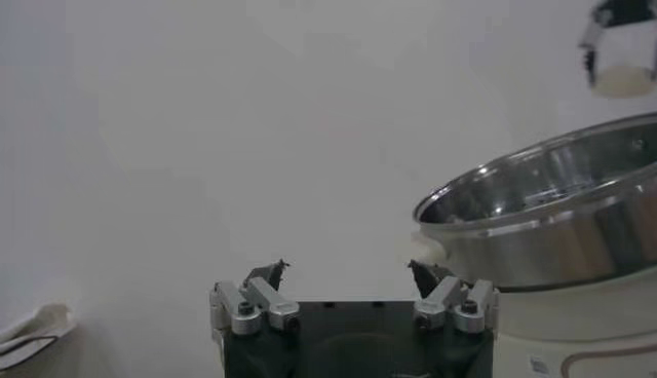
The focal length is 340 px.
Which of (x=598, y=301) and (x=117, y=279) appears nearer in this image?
(x=598, y=301)

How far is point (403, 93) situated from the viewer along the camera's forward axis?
66.7cm

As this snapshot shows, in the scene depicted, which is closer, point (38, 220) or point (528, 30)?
point (38, 220)

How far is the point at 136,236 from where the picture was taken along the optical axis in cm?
62.9

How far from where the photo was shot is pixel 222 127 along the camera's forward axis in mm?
629

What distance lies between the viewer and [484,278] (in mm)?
320

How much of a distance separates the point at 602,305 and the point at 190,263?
617 mm

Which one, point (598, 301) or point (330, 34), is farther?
point (330, 34)

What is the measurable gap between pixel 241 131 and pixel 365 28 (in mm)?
311

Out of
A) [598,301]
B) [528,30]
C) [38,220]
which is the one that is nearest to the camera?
[598,301]

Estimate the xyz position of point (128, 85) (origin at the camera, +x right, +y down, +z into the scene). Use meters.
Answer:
(-0.363, -0.188, 0.603)

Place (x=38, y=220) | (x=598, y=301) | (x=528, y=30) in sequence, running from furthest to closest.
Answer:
(x=528, y=30) → (x=38, y=220) → (x=598, y=301)

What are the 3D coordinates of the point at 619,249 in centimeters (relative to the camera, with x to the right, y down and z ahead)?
(22.3, 4.5, 25.7)

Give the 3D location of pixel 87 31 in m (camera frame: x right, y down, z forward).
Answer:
(-0.425, -0.279, 0.586)

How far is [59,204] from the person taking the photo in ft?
1.997

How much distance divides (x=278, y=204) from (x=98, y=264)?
35.4 centimetres

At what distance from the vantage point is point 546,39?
690mm

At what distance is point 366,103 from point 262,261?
370 mm

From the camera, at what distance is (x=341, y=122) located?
0.655 m

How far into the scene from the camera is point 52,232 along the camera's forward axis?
612mm

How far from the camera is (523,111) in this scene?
2.281ft

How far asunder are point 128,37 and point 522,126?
77.7 cm

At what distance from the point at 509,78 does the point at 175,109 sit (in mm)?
661
